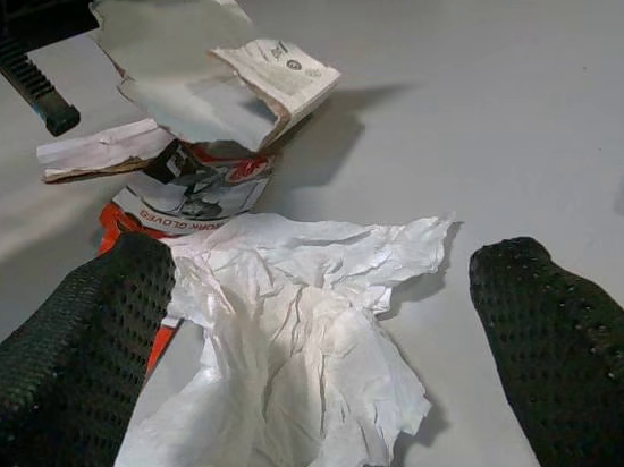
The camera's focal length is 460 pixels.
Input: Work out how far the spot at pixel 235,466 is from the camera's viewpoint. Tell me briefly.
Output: The spot at pixel 235,466 is at a depth of 4.3 inches.
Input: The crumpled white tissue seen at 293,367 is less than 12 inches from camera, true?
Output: yes
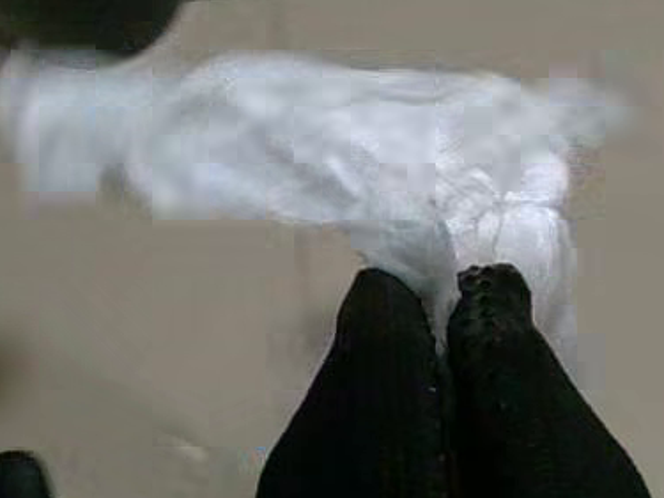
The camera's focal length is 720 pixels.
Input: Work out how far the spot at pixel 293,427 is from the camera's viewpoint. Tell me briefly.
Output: The spot at pixel 293,427 is at a depth of 2.7 inches.
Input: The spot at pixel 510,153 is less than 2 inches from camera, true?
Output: no
